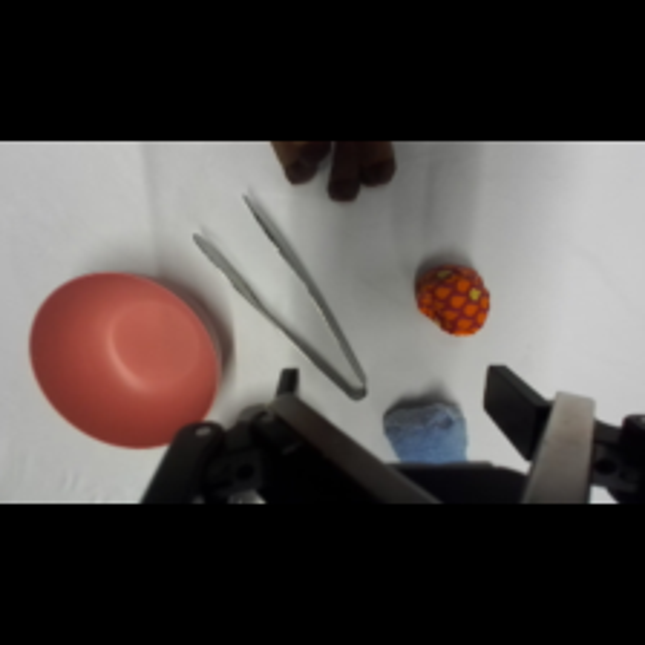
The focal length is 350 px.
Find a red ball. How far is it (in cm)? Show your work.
Position in the image: (453, 298)
Endpoints: (452, 266), (452, 332)
Apparent size = 332 − 266 = 66 px
Real size ≈ 5.8 cm
Distance = focal length × real size / apparent size = 350 × 5.8 / 66 = 30.8 cm
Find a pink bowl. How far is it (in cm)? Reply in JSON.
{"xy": [125, 358], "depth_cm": 37.7}
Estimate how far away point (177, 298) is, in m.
0.299
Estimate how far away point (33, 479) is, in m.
0.431
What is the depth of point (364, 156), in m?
0.291
